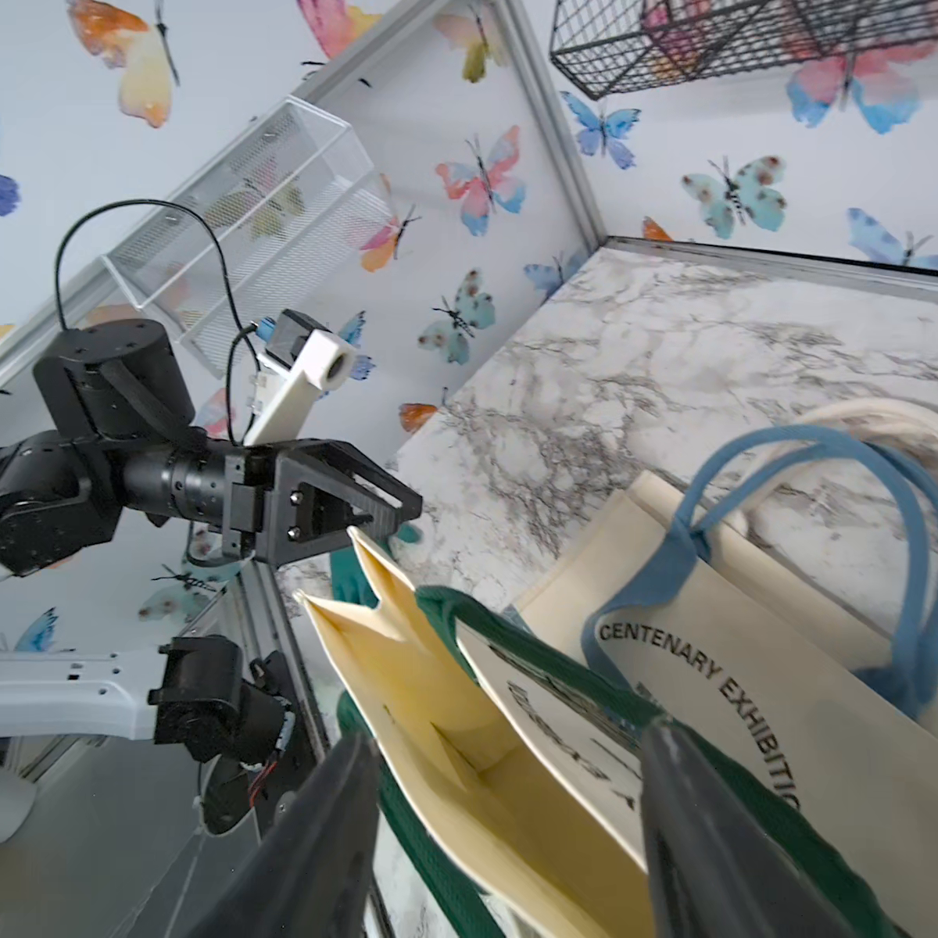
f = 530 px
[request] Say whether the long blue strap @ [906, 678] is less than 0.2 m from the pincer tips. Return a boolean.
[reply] false
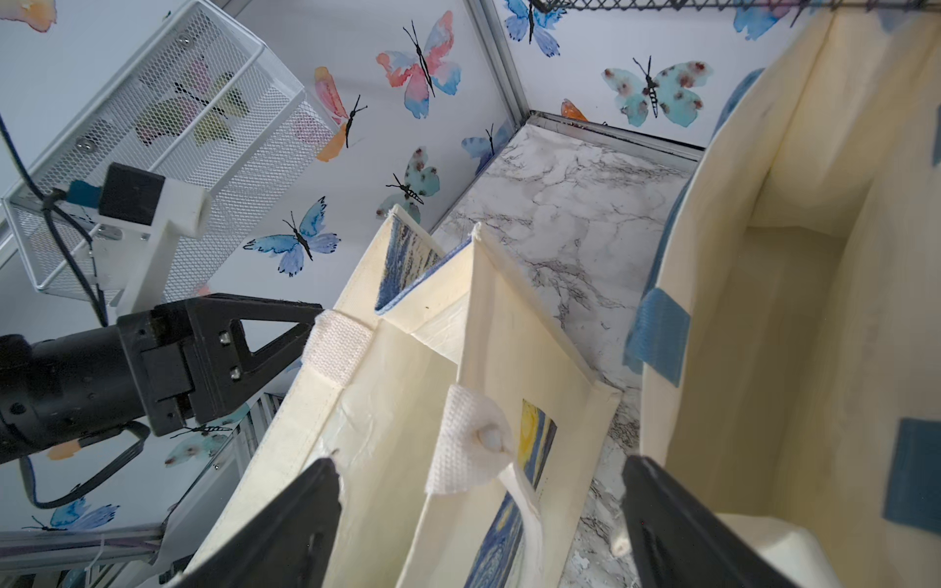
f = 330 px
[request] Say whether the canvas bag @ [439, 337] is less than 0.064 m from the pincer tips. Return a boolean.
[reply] false
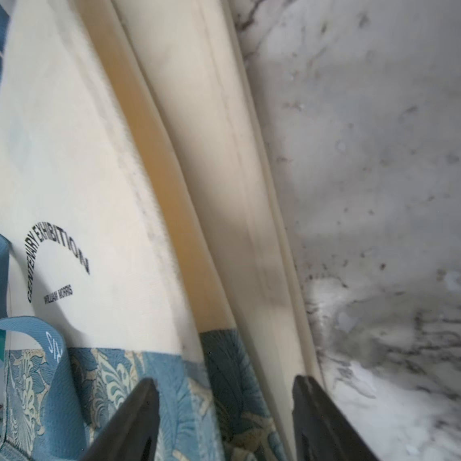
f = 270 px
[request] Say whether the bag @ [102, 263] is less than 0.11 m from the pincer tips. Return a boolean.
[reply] true
